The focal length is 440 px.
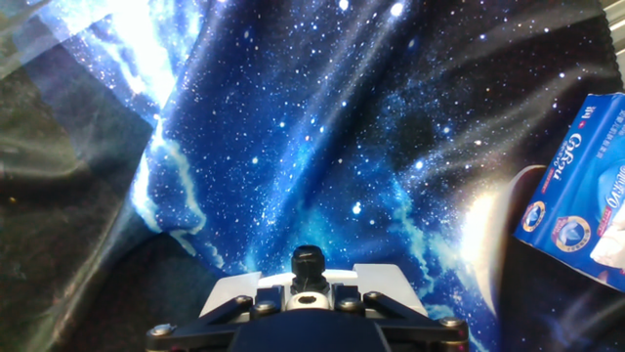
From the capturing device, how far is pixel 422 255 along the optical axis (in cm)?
36.0

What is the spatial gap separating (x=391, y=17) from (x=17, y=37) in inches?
11.96

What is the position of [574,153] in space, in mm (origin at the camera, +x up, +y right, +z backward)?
(14, 184, -315)

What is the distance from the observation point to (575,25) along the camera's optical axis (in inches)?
13.28

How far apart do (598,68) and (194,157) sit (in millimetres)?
316

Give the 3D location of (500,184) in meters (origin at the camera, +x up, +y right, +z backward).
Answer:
(-0.009, 0.143, -0.341)

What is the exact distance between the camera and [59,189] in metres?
0.370

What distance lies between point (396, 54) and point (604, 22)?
0.517ft

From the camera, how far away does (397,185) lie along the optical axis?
361 millimetres

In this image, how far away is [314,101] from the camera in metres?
0.366

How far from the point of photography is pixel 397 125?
360mm

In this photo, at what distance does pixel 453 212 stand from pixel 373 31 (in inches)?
6.22

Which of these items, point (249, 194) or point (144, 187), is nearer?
point (144, 187)

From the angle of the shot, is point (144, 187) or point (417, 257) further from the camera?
point (417, 257)

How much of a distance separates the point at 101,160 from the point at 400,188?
25.0 cm

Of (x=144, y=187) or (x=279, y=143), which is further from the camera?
(x=279, y=143)

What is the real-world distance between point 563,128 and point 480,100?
6.3cm

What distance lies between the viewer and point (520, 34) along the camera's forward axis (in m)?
0.342

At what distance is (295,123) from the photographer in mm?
370

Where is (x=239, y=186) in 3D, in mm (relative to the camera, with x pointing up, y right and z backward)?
(-12, -64, -374)

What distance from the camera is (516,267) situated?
1.118 feet
